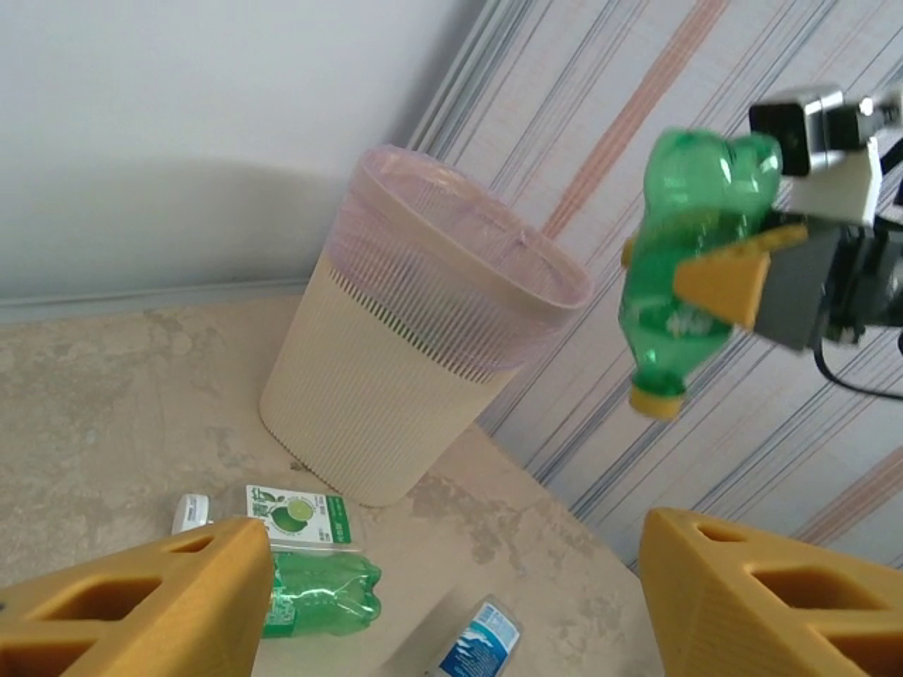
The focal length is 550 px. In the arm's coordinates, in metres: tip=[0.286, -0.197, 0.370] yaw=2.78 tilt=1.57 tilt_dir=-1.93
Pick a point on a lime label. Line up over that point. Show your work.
Lime label: pixel (292, 515)
Spot straight below the gripper: below the picture
Gap right in the picture ~ 0.018 m
Gap up in the picture ~ 0.288 m
Picture right, in the arm's axes = (cos(yaw), sin(yaw)) = (cos(2.78), sin(2.78)) = (-0.935, 0.354)
Picture up, in the arm's axes = (-sin(yaw), cos(yaw)) = (-0.354, -0.935)
Move = gap right * picture right + gap up * picture up = 0.018 * (-0.935, 0.354) + 0.288 * (-0.354, -0.935) = (-0.119, -0.263) m
New position = tip + move = (0.286, -0.197) + (-0.119, -0.263) = (0.167, -0.460) m
Distance to move = sqrt((-0.119)**2 + (-0.263)**2) = 0.289 m
Lined up before moving (within 0.02 m)? 0.289 >= 0.02, so no
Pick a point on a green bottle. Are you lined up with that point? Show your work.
Green bottle: pixel (710, 184)
Spot straight below the gripper: below the picture
Gap right in the picture ~ 0.097 m
Gap up in the picture ~ 0.200 m
Picture right, in the arm's axes = (cos(yaw), sin(yaw)) = (cos(2.78), sin(2.78)) = (-0.935, 0.354)
Picture up, in the arm's axes = (-sin(yaw), cos(yaw)) = (-0.354, -0.935)
Move = gap right * picture right + gap up * picture up = 0.097 * (-0.935, 0.354) + 0.200 * (-0.354, -0.935) = (-0.161, -0.153) m
New position = tip + move = (0.286, -0.197) + (-0.161, -0.153) = (0.125, -0.350) m
Distance to move = sqrt((-0.161)**2 + (-0.153)**2) = 0.222 m
Lined up (within 0.02 m)? 0.222 >= 0.02, so no
